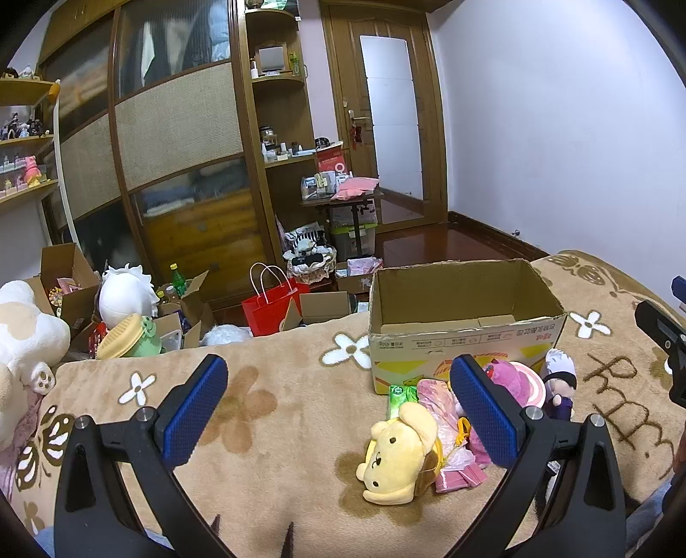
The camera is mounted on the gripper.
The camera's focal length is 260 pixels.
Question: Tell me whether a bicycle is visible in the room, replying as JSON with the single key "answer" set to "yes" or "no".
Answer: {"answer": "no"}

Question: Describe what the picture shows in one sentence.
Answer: Two black gripper jaws with blue pads reach over a tan flowered blanket holding plush toys and an open box, in a cluttered room with a large wardrobe and a wooden door.

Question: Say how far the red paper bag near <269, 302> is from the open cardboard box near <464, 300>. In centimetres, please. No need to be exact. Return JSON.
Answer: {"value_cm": 63}

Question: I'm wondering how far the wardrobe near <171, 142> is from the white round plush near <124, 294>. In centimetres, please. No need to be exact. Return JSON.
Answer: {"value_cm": 74}

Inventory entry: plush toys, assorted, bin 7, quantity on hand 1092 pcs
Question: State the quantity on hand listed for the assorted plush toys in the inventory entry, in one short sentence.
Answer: The quantity on hand is 1092 pcs.

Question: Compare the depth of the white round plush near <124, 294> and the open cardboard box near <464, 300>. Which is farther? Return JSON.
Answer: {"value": "white round plush"}

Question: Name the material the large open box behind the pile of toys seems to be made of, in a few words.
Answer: Cardboard

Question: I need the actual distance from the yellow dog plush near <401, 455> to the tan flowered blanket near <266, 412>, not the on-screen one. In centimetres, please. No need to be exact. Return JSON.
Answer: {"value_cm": 19}

